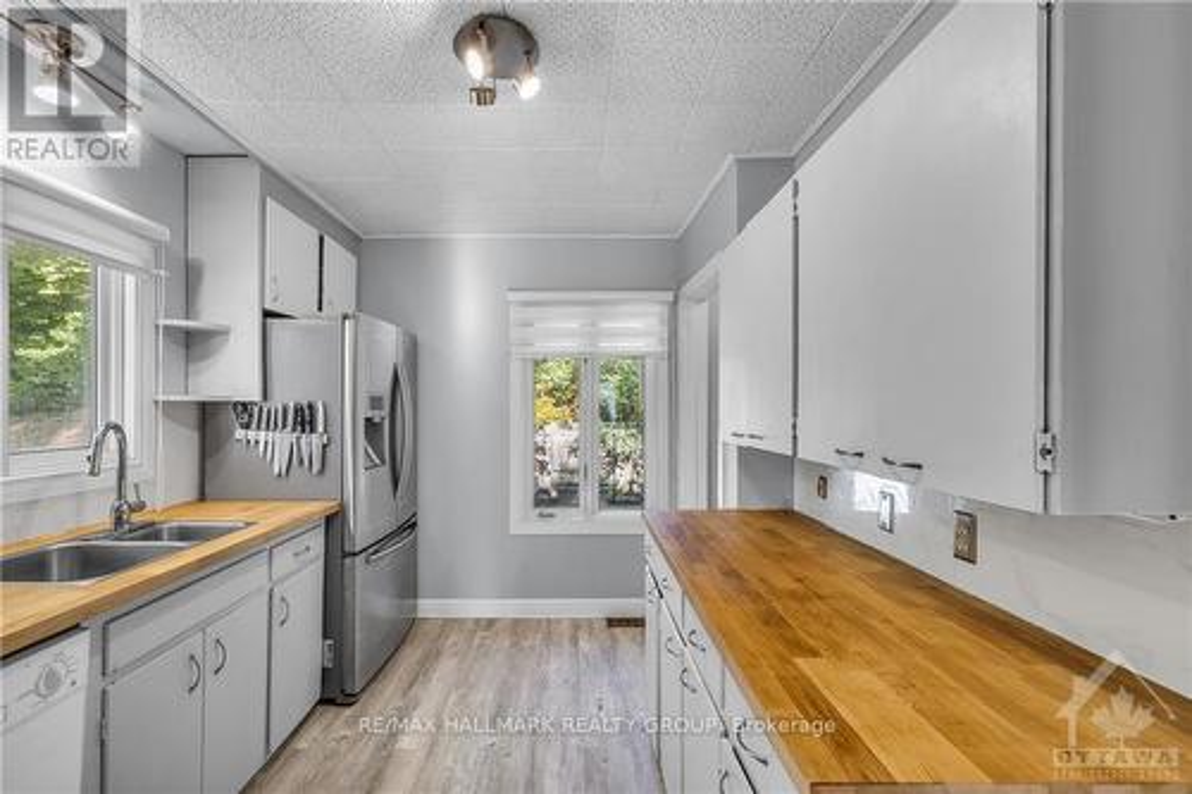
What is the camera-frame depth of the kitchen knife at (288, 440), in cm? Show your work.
Edge pixels: (289, 402), (285, 476)
Actual size across the line of sight: about 34.2 cm
Size in the image = sqrt((289 - 285)^2 + (476 - 402)^2) = 74 px
Focal length: about 650 px
Distance from the camera = focal length * actual size / size in the image = 650 * 34.2 / 74 = 300.4 cm
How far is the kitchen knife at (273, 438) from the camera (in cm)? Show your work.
Edge pixels: (273, 403), (272, 465)
Actual size across the line of sight: about 28.8 cm
Size in the image = sqrt((273 - 272)^2 + (465 - 403)^2) = 62 px
Distance from the camera = focal length * actual size / size in the image = 650 * 28.8 / 62 = 301.9 cm
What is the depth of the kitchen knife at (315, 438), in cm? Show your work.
Edge pixels: (315, 401), (316, 474)
Actual size across the line of sight: about 34.1 cm
Size in the image = sqrt((316 - 315)^2 + (474 - 401)^2) = 73 px
Distance from the camera = focal length * actual size / size in the image = 650 * 34.1 / 73 = 303.6 cm
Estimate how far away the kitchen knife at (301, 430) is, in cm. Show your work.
Edge pixels: (300, 402), (303, 466)
Actual size across the line of sight: about 29.4 cm
Size in the image = sqrt((303 - 300)^2 + (466 - 402)^2) = 64 px
Distance from the camera = focal length * actual size / size in the image = 650 * 29.4 / 64 = 298.6 cm
